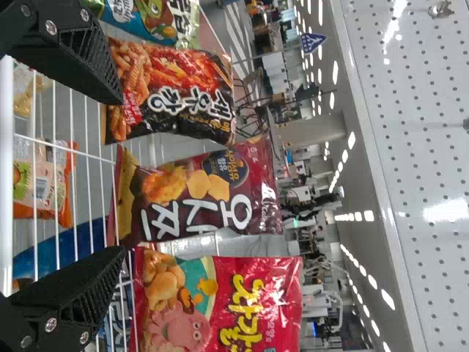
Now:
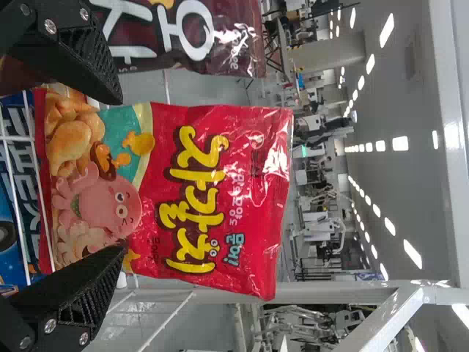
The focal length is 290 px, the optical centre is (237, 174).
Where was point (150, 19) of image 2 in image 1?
[216, 209]
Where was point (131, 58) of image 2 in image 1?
[203, 231]
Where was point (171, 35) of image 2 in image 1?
[227, 217]
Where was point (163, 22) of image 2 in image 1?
[224, 210]
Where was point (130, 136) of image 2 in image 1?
[201, 281]
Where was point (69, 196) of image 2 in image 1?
[161, 324]
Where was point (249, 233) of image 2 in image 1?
[278, 347]
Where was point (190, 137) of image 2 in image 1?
[240, 282]
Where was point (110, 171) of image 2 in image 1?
[190, 307]
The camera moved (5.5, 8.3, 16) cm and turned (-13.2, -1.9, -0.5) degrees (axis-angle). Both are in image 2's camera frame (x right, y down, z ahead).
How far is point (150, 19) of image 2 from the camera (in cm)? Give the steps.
Match in image 1: (216, 209)
Lens distortion: small
Without the rotation = (216, 209) rotated by (13.2, 1.9, 0.5) degrees = (226, 142)
Parallax in y = 142 − 19 = 123 px
Pixels from centre = 142 − 174 = -32 px
Depth = (focal length × move down − pixels from centre × move ahead) / parallax = (290 × 8.3 − (-32) × 16) / 123 = (2407 − (-512)) / 123 = 2919 / 123 = 23.7 cm
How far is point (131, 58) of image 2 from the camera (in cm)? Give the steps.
Match in image 1: (203, 231)
Lens distortion: small
Without the rotation = (203, 231) rotated by (13.2, 1.9, 0.5) degrees = (213, 163)
Parallax in y = 163 − 58 = 105 px
Pixels from centre = 163 − 174 = -11 px
Depth = (focal length × move down − pixels from centre × move ahead) / parallax = (290 × 8.3 − (-11) × 16) / 105 = (2407 − (-176)) / 105 = 2583 / 105 = 24.6 cm
